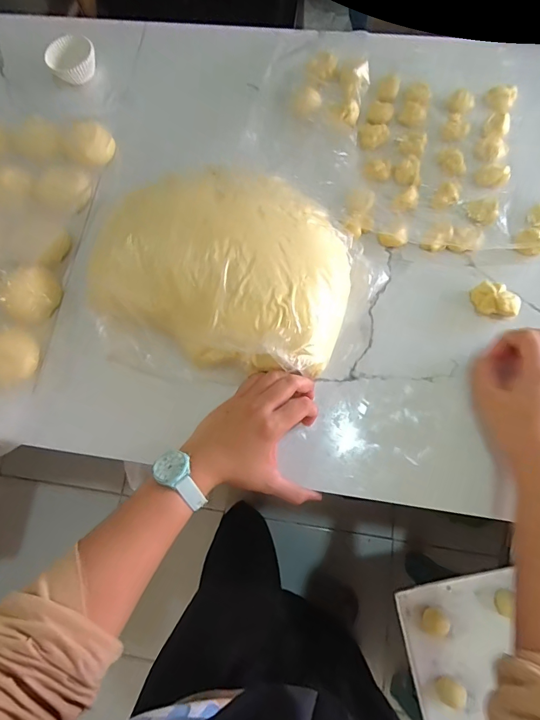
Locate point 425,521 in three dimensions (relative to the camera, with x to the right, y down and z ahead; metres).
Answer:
(0.435, 0.451, 1.107)

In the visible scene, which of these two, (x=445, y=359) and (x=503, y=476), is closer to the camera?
(x=503, y=476)

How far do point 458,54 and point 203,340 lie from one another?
49.0 cm

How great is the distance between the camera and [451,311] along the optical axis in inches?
16.87

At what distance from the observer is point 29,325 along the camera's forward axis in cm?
42.1

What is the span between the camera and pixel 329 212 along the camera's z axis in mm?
425

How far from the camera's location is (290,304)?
0.372 metres

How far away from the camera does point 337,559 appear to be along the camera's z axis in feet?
3.586

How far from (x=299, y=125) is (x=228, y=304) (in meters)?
0.250

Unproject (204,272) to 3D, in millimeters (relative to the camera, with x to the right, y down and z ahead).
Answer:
(-63, -84, 379)

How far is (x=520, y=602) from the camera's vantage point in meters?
0.304

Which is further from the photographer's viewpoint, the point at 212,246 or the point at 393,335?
the point at 393,335

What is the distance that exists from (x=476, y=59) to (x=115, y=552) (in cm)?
67.8

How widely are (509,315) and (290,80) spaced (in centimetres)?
38.9

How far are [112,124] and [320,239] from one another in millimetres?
320

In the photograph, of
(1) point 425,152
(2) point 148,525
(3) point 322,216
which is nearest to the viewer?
(2) point 148,525

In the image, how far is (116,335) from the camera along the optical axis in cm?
40.0

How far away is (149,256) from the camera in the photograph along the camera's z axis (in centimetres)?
38.9

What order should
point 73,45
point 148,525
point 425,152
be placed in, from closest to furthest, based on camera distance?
point 148,525 → point 425,152 → point 73,45

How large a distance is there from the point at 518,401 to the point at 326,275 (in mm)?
207

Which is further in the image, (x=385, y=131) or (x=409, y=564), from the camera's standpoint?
(x=409, y=564)

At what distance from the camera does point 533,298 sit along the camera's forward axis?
0.429 m

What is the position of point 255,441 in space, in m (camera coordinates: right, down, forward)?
(-0.013, 0.073, 0.352)
